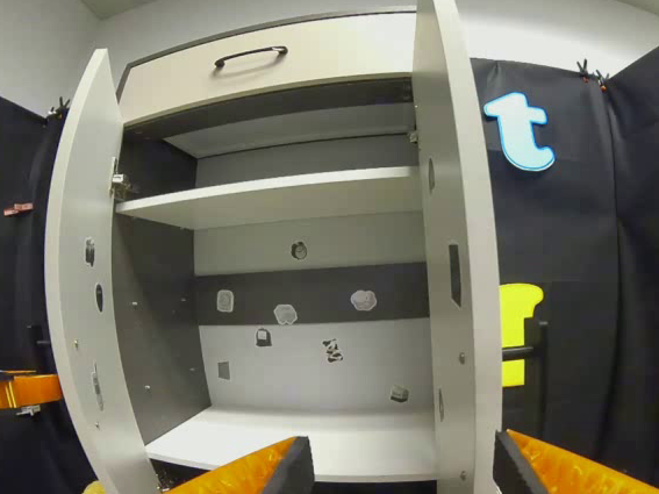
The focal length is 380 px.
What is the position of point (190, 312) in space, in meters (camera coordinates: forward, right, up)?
(0.762, -0.308, -0.153)

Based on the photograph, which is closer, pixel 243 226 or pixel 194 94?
pixel 194 94

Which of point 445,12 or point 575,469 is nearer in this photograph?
point 575,469

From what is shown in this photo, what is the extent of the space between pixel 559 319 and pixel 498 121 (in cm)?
66.7

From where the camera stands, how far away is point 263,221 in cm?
76.1

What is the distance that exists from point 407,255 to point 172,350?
522 millimetres

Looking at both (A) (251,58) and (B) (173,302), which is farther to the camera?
(B) (173,302)

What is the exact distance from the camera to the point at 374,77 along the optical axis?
470 millimetres

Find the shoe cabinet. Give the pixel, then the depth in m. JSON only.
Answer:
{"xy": [301, 194], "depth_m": 0.550}

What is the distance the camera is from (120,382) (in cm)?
46.1

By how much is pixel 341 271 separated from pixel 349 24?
1.737 feet

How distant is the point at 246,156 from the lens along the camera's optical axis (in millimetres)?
798

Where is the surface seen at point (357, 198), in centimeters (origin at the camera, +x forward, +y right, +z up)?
(59.8, 4.4, 9.0)

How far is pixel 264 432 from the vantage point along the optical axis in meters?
0.585

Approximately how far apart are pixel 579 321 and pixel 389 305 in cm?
59.1

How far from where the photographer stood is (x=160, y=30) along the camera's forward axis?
1203 millimetres

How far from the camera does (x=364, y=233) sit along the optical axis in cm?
76.6

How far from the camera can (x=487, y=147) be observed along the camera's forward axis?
0.937 m
